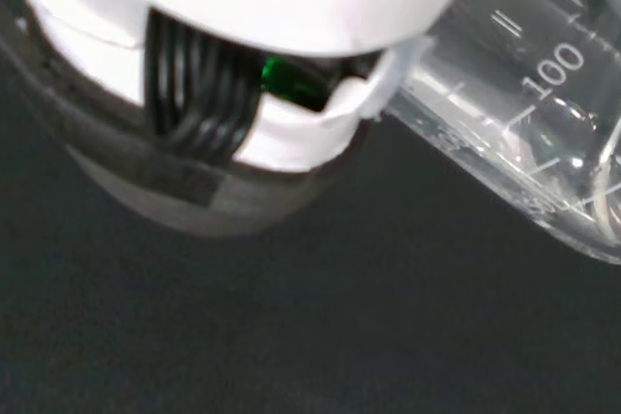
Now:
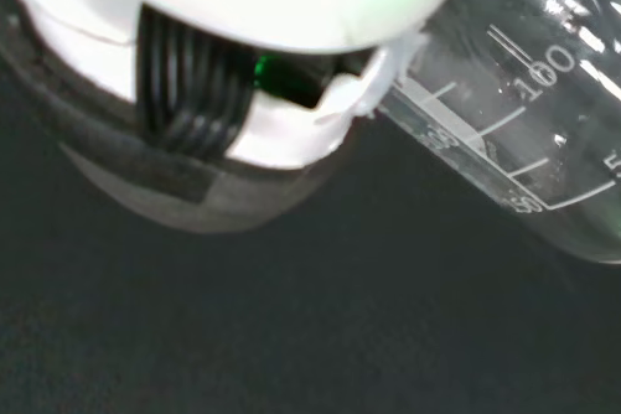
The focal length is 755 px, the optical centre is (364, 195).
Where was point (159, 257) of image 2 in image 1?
[209, 289]
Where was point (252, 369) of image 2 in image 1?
[321, 405]
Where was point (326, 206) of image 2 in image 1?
[385, 217]
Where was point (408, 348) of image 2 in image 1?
[505, 371]
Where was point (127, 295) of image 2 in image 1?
[179, 333]
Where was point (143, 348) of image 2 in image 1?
[200, 388]
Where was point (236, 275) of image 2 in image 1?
[292, 302]
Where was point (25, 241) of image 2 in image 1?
[76, 285]
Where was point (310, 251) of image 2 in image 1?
[373, 268]
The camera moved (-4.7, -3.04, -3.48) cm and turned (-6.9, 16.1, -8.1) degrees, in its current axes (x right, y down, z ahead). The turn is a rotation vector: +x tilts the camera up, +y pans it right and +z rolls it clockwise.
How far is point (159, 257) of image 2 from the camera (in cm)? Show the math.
Match in image 1: (209, 289)
Lens distortion: small
Without the rotation = (209, 289) rotated by (6.9, -16.1, 8.1) degrees = (-37, 161)
Disparity in x = -37 - 159 = -196 px
Pixels from centre = -37 - 364 = -401 px
Depth = (focal length * move right - pixels from centre * move ahead) / disparity = (755 * (-4.7) - (-401) * (-3.48)) / (-196) = (-3548.5 - 1395.48) / (-196) = -4943.98 / (-196) = 25.2 cm
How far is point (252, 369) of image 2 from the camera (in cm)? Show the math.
Match in image 1: (321, 405)
Lens distortion: small
Without the rotation = (321, 405) rotated by (6.9, -16.1, 8.1) degrees = (79, 296)
Disparity in x = 79 - 252 = -173 px
Pixels from centre = 79 - 364 = -285 px
Depth = (focal length * move right - pixels from centre * move ahead) / disparity = (755 * (-4.7) - (-285) * (-3.48)) / (-173) = (-3548.5 - 991.8) / (-173) = -4540.3 / (-173) = 26.2 cm
